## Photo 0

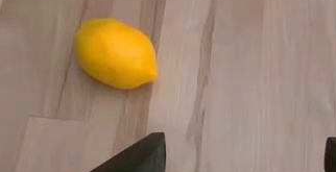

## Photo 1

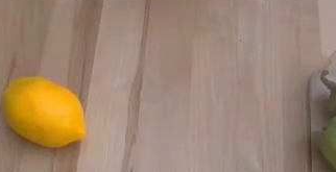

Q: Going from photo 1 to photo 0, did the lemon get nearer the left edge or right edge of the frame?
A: Right edge.
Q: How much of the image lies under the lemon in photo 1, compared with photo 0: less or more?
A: Less.
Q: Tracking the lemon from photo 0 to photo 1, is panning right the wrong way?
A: Yes.
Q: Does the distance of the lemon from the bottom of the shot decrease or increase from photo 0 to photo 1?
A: Decrease.
